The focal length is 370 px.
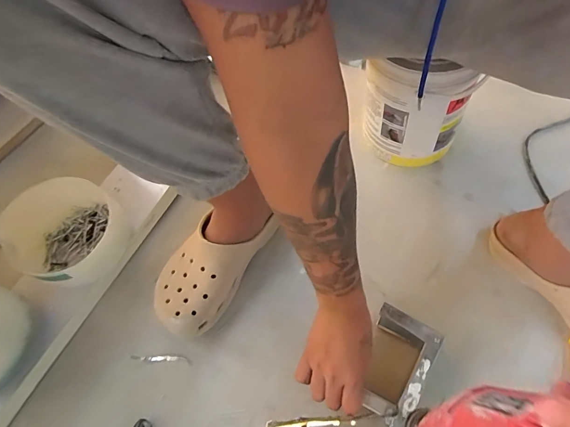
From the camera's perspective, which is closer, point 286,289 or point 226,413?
point 226,413

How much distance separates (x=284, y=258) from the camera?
573mm

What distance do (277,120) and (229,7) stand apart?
0.233 feet

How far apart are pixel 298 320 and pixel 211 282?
0.135 metres

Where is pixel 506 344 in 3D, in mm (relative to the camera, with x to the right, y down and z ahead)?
(298, 177, 467)

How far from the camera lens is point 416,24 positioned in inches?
13.37

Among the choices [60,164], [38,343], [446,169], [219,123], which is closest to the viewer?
[219,123]

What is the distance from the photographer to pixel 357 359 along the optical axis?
0.409m

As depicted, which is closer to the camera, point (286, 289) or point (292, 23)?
point (292, 23)

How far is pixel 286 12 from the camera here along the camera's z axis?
202 millimetres

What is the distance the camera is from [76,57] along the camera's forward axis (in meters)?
0.238

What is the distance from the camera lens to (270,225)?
0.568 metres

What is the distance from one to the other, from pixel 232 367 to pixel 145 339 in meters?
0.133

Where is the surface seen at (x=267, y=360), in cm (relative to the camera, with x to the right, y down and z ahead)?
(-2.2, 20.4, 51.5)

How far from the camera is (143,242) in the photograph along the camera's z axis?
2.067 feet

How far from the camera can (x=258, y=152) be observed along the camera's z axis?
10.42 inches

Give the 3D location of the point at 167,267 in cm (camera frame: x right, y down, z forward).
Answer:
(-17.1, 7.9, 56.4)

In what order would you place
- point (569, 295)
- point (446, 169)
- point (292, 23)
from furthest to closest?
point (446, 169), point (569, 295), point (292, 23)

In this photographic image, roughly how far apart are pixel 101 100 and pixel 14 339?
1.290ft

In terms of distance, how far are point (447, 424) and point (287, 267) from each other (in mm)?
339

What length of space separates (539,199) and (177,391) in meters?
0.616

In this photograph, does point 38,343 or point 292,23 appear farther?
point 38,343

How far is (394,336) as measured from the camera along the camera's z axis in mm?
501
